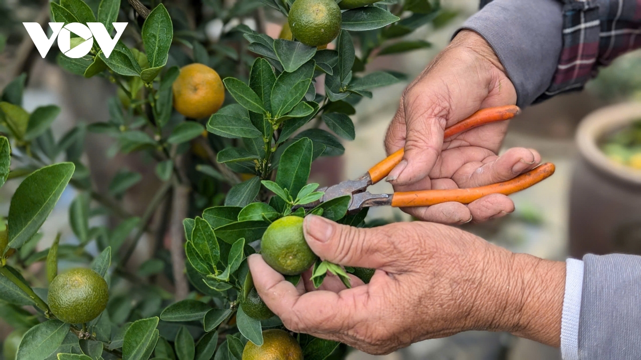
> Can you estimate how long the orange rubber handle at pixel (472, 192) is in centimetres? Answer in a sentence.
I'd put the orange rubber handle at pixel (472, 192) at 10.0 cm.
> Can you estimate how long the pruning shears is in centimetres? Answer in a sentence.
I'd put the pruning shears at 15.9 cm.
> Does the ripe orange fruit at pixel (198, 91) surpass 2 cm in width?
Yes.
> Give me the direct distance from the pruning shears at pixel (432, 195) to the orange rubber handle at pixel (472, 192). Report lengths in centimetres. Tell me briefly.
Best guess: 2.6 cm.
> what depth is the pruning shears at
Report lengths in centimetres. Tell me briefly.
Roughly 49.1 cm from the viewpoint.
